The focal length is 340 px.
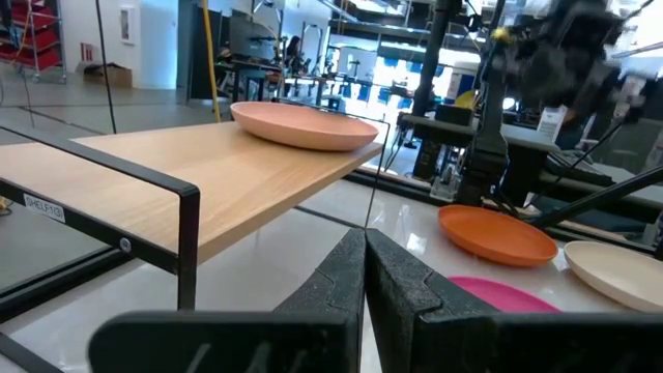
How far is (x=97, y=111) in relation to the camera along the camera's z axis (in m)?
3.86

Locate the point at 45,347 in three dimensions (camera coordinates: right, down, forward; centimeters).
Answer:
(-22.7, 12.4, 26.0)

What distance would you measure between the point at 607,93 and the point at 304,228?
0.43 m

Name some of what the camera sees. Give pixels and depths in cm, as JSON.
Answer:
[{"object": "small white label", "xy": [46, 210], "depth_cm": 19.1}]

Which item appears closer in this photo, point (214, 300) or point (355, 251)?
point (355, 251)

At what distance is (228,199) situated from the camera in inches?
9.71

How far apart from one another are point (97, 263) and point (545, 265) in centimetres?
63.2

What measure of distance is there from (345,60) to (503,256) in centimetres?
438.0

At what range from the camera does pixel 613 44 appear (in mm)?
390

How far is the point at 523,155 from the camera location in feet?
3.09

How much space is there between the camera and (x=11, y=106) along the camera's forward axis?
3.38 m

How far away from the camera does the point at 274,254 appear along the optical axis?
0.44 metres

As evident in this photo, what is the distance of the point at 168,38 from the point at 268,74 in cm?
237.8

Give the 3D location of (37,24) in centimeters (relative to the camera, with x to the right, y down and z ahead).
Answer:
(-402.5, -225.0, 451.3)

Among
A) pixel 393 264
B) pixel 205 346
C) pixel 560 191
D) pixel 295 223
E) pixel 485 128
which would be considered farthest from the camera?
pixel 560 191

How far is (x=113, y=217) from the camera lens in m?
0.19

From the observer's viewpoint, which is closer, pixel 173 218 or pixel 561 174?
pixel 173 218

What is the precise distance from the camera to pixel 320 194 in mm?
675
